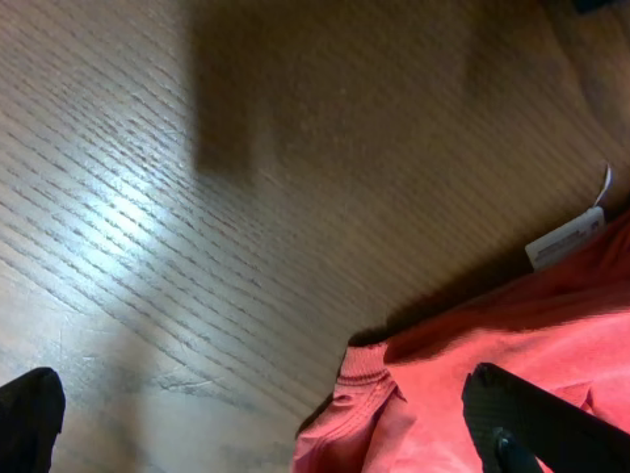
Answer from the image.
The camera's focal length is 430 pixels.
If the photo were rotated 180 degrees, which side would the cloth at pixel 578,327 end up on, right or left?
Left
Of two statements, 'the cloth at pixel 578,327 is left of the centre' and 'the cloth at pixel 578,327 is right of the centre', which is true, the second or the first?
The second
